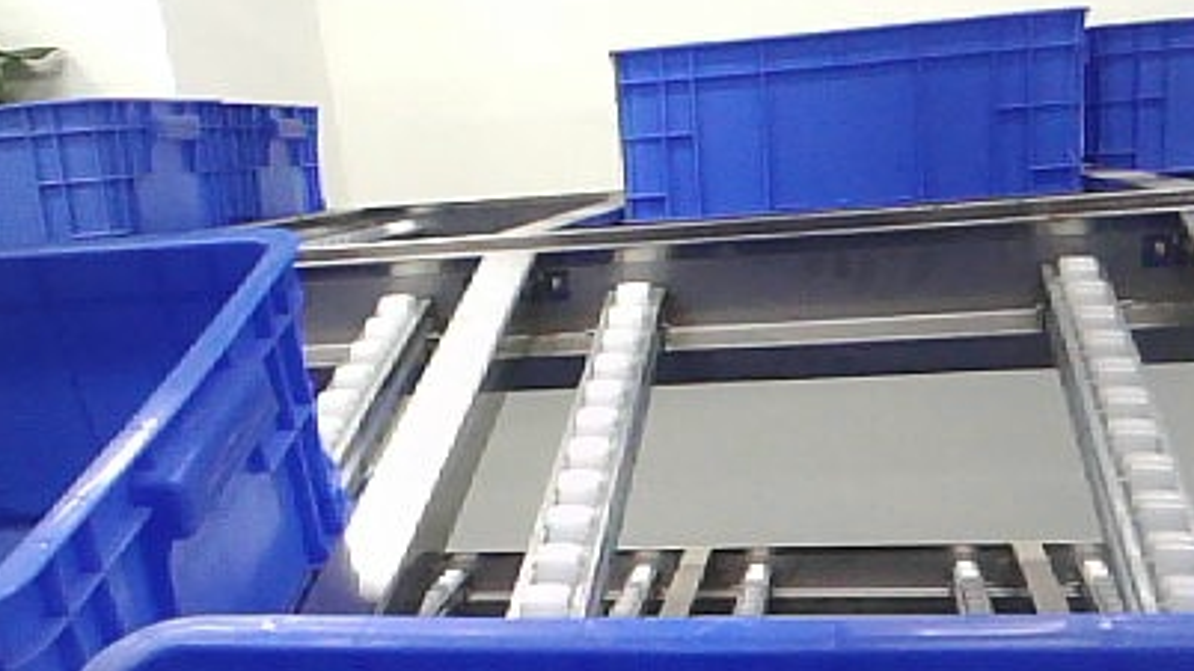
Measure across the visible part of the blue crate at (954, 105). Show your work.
Real span ≈ 43.2 cm
Edges: (621, 137), (1083, 98)
Span in pixels = √((1083 - 621)² + (137 - 98)²) = 464 px
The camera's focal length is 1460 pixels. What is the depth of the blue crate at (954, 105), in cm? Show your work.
Depth = focal length × real span / span in pixels = 1460 × 43.2 / 464 = 135.9 cm
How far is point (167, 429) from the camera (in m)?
0.571
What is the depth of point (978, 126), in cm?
139.0
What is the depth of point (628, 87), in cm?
141.9
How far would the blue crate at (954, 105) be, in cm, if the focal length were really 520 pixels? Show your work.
Depth = focal length × real span / span in pixels = 520 × 43.2 / 464 = 48.4 cm
